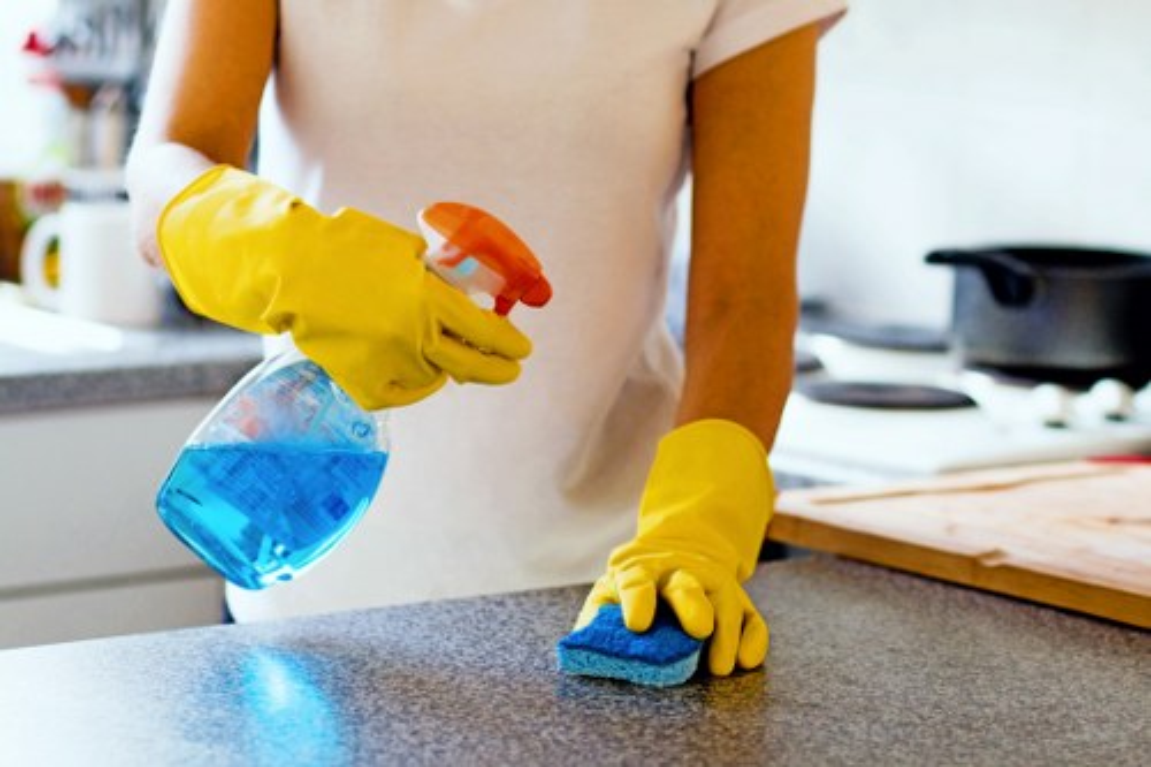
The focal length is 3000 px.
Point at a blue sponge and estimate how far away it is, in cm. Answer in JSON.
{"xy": [631, 650], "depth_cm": 171.5}
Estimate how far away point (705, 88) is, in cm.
210.7
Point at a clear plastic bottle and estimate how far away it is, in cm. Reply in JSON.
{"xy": [314, 429], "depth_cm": 177.9}
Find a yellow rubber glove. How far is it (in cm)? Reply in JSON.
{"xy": [332, 291], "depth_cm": 170.3}
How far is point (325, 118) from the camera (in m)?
2.10
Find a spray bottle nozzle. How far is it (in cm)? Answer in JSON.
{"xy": [482, 256], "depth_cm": 166.8}
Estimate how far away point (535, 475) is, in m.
2.19
